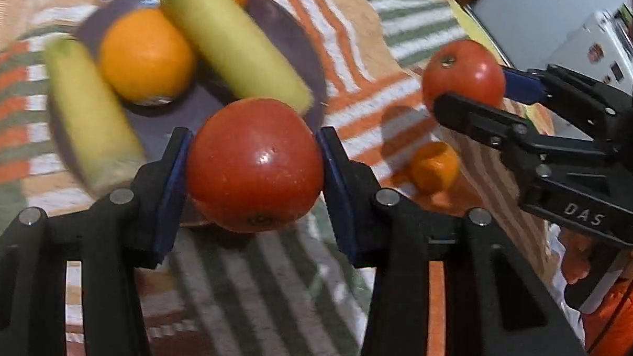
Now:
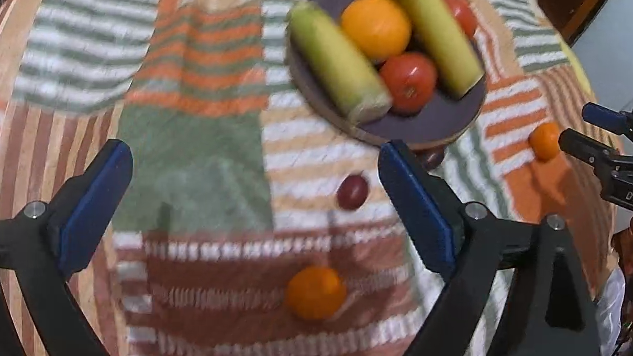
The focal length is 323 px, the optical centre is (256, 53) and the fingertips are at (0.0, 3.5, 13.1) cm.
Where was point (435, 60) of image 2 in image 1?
[228, 87]
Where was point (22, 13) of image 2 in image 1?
out of view
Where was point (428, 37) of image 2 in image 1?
[212, 59]
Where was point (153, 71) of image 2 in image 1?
out of view
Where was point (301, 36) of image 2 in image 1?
[51, 82]
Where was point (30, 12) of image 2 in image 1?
out of view
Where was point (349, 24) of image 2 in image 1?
[105, 58]
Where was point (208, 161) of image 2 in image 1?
out of view
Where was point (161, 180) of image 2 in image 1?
out of view
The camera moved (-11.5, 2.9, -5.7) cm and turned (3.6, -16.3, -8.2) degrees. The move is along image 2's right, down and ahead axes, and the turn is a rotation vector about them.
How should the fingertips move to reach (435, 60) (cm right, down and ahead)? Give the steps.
Same point in image 1: (228, 87)
Lens distortion: too large to triangulate
Depth by eye ~ 24.2 cm
Right of the camera ~ 15.0 cm
Down from the camera ~ 0.6 cm
Offset = (right, down, depth) - fingertips = (15.0, 0.6, 24.2) - (0.0, 3.5, 13.1) = (15.0, -2.9, 11.1) cm
Between the fingers? no
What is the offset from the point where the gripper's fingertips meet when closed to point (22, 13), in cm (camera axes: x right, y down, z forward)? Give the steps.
Same point in image 1: out of view, so can't triangulate
Depth by eye ~ 25.2 cm
Right of the camera ~ -22.9 cm
Down from the camera ~ -3.9 cm
Offset = (right, down, depth) - fingertips = (-22.9, -3.9, 25.2) - (0.0, 3.5, 13.1) = (-22.9, -7.4, 12.1) cm
Between the fingers? no
